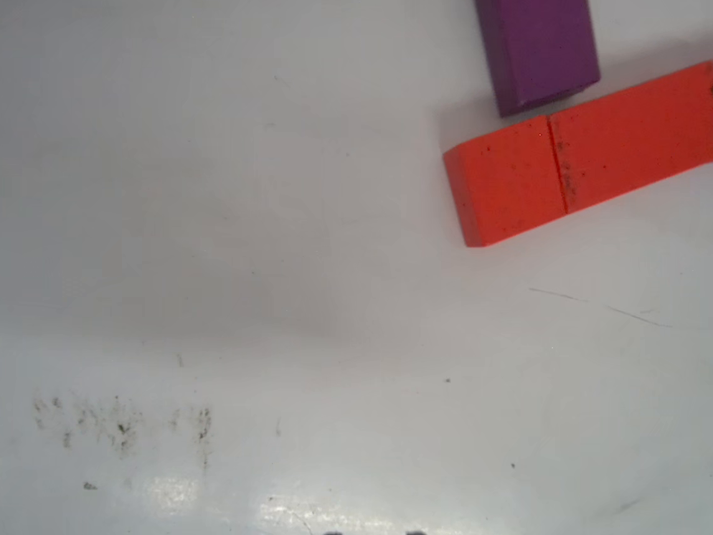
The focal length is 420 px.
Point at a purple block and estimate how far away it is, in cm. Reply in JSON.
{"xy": [532, 0], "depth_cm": 11.8}
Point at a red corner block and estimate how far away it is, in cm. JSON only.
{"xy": [503, 174], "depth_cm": 12.4}
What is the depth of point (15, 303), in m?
0.123
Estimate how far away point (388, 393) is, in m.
0.146
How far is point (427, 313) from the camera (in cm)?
14.4
